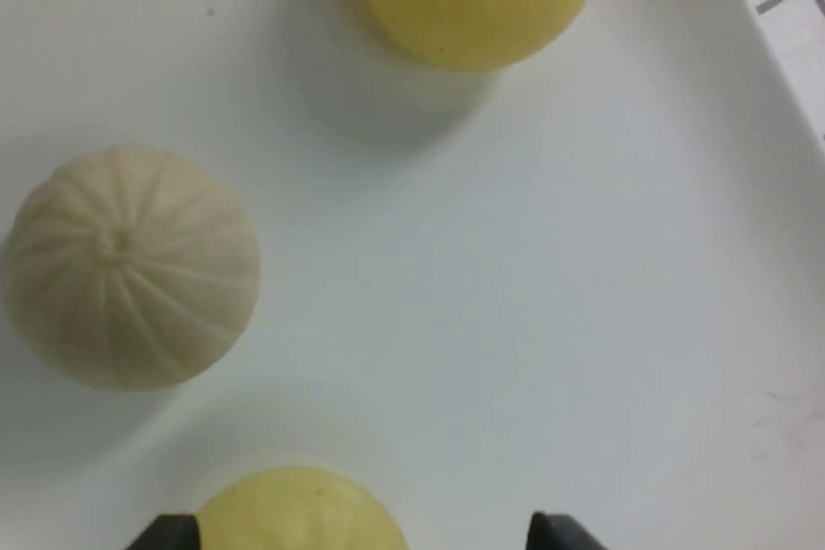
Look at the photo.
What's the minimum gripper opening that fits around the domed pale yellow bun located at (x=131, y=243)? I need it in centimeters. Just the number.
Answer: 4.8
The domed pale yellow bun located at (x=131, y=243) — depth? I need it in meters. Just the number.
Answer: 0.157
